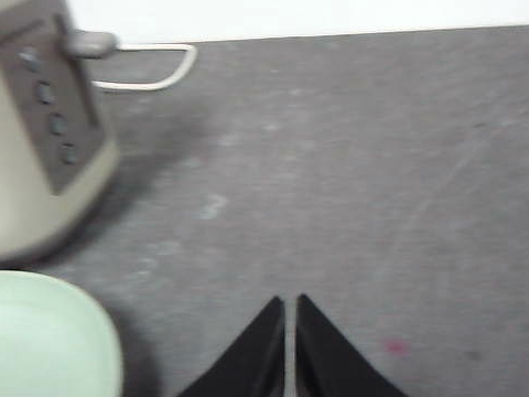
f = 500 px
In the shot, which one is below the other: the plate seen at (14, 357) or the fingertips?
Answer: The plate seen at (14, 357) appears below the fingertips in the shot.
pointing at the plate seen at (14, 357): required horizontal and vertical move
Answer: Approximately 14.2 centimeters left and 10.2 centimeters down.
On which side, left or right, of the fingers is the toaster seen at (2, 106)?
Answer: left
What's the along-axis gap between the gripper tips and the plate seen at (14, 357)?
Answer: 10.6 centimeters.
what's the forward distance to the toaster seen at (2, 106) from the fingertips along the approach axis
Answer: 16.6 centimeters ahead.
